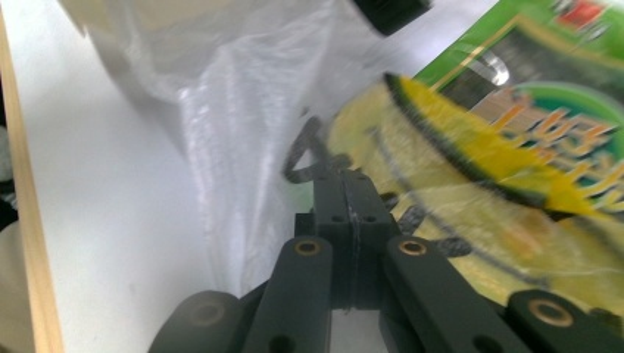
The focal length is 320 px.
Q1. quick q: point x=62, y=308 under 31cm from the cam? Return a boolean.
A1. true

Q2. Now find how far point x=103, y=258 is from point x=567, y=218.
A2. I get 19.7cm.

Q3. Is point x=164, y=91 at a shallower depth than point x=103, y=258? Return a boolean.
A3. false

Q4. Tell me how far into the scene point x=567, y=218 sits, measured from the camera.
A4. It's roughly 9.8cm from the lens.

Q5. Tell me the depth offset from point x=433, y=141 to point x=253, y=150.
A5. By about 6.4cm.

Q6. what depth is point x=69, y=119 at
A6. Approximately 21.8cm.

